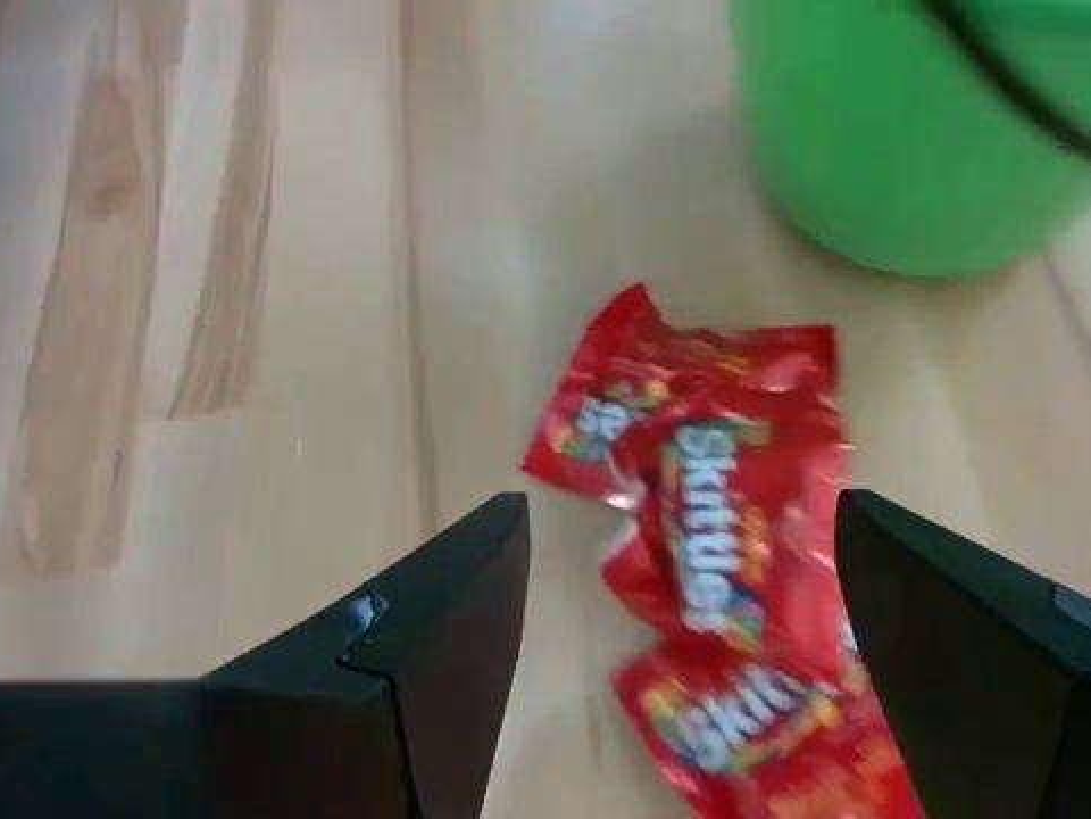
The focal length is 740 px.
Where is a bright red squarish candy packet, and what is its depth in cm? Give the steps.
Pixel: (721, 565)
Edges: (722, 648), (736, 389)
Apparent size = √((736 - 722)² + (648 - 389)²) = 259 px
Physical size ≈ 7.1 cm
Distance = focal length · physical size / apparent size = 740 · 7.1 / 259 = 20.3 cm
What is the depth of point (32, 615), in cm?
22.7
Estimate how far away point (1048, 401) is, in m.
0.224
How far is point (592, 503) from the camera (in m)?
0.224
